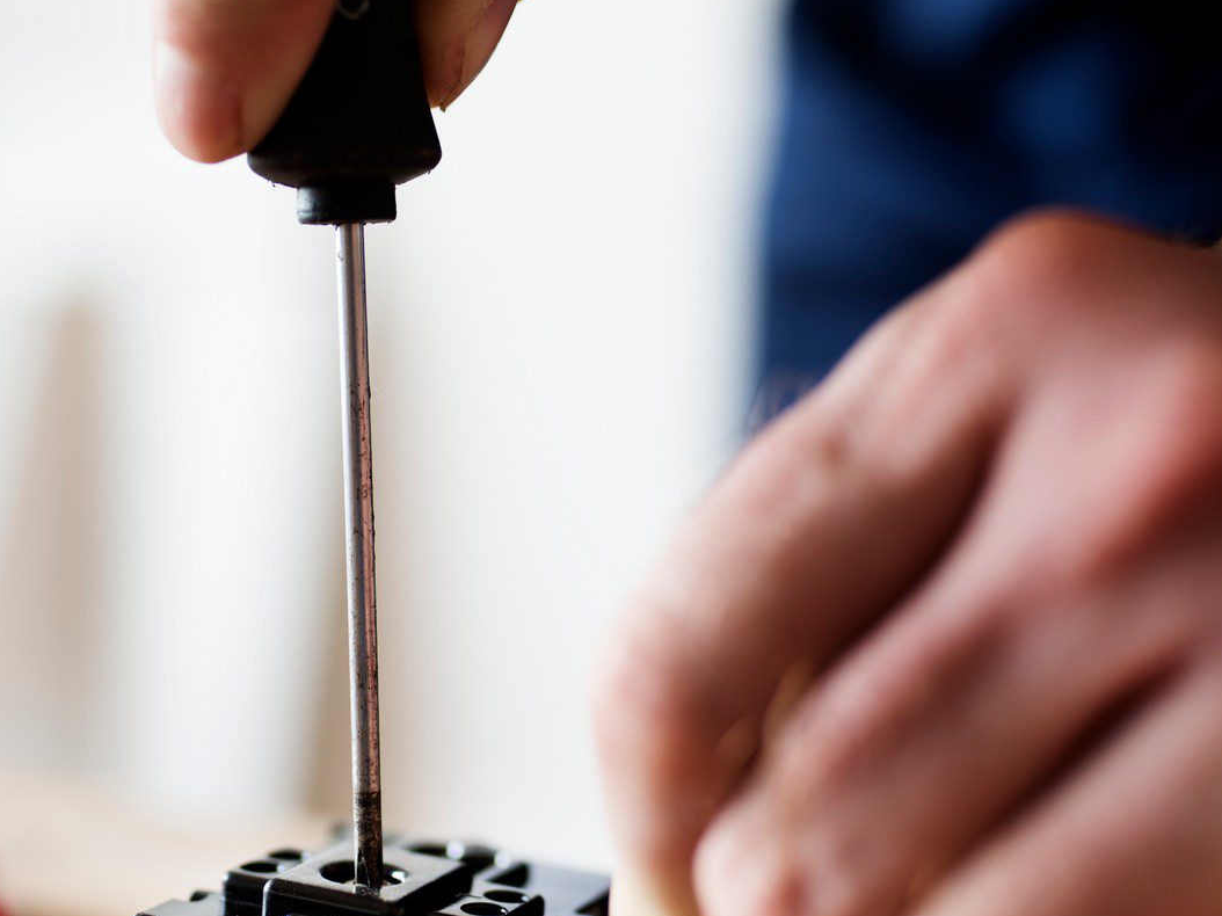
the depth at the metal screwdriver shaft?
Approximately 0.247m.
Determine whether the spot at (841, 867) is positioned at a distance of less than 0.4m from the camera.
Yes.
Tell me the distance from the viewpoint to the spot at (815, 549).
Approximately 0.203m.
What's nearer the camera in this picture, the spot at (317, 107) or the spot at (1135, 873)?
The spot at (1135, 873).
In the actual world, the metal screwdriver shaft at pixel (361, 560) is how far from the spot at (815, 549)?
Approximately 0.060m.
